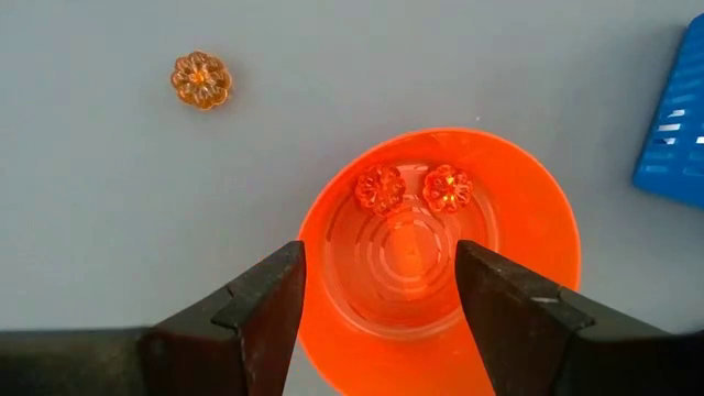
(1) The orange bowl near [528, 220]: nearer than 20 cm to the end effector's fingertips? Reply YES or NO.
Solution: YES
